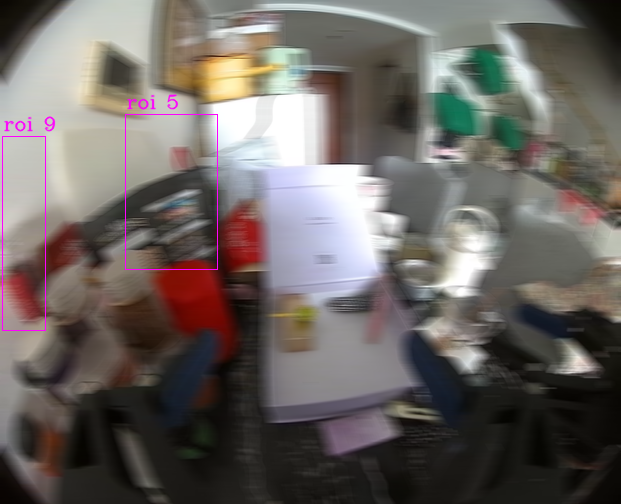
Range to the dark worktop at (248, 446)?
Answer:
9.2 in
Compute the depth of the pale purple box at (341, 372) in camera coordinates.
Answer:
12.9 in
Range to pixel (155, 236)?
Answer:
12.2 in
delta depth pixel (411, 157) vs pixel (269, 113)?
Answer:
42.5 in
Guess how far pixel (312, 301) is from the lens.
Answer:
17.2 in
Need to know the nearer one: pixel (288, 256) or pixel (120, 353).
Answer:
pixel (120, 353)
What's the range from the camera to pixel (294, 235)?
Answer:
17.8 in
